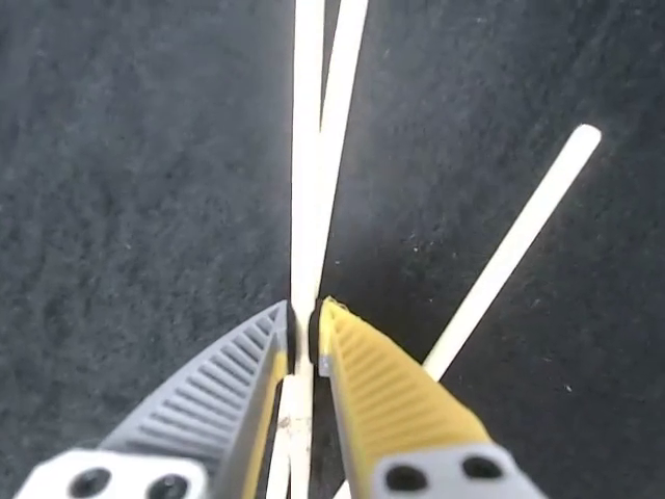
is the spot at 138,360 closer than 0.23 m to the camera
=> Yes.
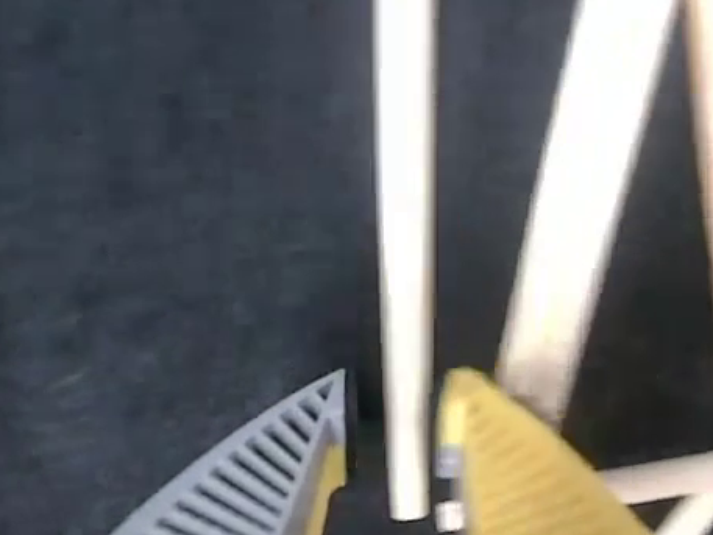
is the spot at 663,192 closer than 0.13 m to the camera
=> Yes.
